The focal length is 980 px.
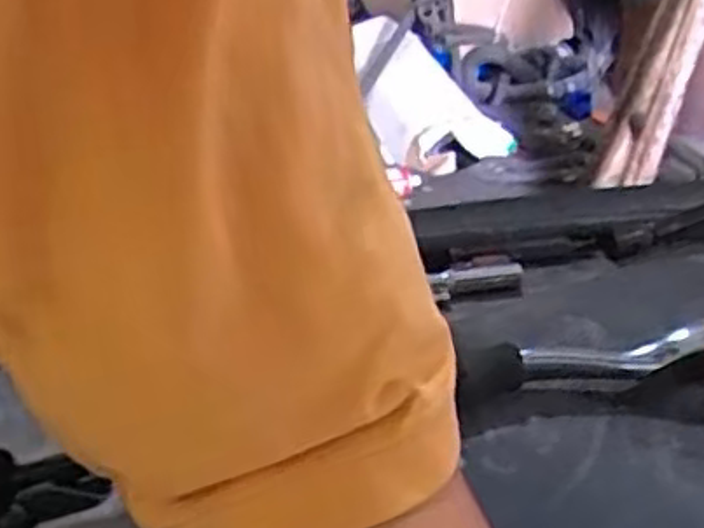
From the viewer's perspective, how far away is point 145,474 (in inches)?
8.96

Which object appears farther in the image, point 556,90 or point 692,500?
point 556,90

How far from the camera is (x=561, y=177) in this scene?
2368 millimetres

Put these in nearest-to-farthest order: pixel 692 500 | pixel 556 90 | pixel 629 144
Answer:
pixel 692 500 → pixel 629 144 → pixel 556 90

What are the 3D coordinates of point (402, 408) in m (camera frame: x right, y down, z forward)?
(0.012, 0.033, 0.225)

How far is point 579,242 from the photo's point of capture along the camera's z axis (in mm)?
488

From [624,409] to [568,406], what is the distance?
0.02m

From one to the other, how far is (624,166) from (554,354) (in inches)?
66.34

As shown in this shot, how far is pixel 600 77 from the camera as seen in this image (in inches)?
99.27

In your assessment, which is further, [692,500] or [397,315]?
[692,500]

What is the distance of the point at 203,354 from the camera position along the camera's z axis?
208 mm

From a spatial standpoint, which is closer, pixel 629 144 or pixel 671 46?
pixel 671 46

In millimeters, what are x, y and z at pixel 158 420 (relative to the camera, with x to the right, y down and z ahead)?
(-43, 34, 217)

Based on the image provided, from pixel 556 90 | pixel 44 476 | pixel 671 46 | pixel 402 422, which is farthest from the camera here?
pixel 556 90

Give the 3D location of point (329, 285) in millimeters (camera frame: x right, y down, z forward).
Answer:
(-5, 5, 217)

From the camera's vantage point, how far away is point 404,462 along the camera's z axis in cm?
22.2

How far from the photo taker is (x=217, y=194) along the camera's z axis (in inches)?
7.88

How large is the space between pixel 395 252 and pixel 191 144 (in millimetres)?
62

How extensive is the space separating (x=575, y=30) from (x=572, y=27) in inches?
0.54

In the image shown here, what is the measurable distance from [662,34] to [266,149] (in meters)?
1.77

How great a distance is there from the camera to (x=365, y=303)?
0.725 ft

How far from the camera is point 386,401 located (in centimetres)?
22.2

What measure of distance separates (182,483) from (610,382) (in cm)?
18.2
